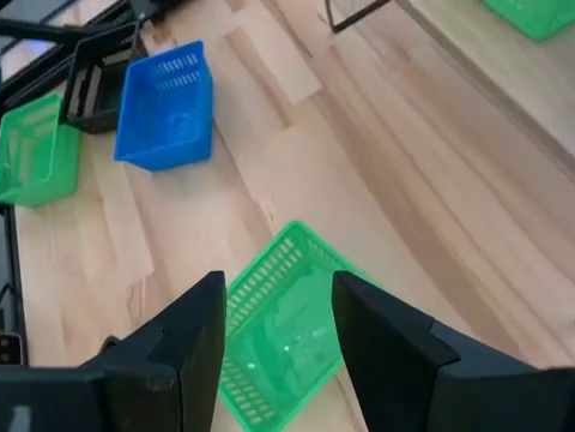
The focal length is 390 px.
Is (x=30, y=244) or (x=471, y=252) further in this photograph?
(x=30, y=244)

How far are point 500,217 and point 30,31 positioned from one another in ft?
2.222

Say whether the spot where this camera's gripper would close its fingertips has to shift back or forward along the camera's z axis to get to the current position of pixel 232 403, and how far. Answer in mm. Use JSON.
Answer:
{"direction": "forward", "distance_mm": 199}

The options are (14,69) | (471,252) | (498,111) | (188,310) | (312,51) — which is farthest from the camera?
(14,69)

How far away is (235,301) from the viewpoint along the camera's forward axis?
1.171 feet

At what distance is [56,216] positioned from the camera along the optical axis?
51.5 cm

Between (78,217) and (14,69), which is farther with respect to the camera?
(14,69)

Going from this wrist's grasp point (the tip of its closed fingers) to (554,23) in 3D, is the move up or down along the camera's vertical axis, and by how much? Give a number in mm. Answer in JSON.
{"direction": "up", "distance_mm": 128}

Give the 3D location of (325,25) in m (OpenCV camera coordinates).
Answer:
(0.047, -0.244, 0.508)

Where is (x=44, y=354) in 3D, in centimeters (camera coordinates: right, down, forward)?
(-29.1, 16.6, 43.6)

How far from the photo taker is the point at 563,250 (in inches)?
13.44

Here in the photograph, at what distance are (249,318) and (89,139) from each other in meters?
0.378

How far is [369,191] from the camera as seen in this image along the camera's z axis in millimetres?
406

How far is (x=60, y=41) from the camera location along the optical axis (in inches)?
23.17

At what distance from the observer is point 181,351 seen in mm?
61

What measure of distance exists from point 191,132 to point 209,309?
0.456 metres

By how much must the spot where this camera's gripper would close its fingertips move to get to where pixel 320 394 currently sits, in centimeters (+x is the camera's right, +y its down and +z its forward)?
(2.9, 13.7, 23.6)

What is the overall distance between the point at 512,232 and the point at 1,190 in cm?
61.9

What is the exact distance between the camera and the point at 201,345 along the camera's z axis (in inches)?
2.74

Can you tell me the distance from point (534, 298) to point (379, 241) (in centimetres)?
12.9

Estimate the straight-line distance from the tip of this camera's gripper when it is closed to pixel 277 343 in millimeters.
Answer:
282

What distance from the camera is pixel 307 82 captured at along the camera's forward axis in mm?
481

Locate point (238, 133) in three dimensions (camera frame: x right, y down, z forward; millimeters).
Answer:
(-61, -102, 481)

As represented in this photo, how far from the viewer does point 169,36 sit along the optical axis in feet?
1.949

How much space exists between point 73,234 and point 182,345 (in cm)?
50.8

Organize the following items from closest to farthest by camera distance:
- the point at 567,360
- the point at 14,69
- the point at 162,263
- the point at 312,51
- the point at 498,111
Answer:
the point at 567,360 → the point at 498,111 → the point at 162,263 → the point at 312,51 → the point at 14,69

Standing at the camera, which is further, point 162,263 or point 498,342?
point 162,263
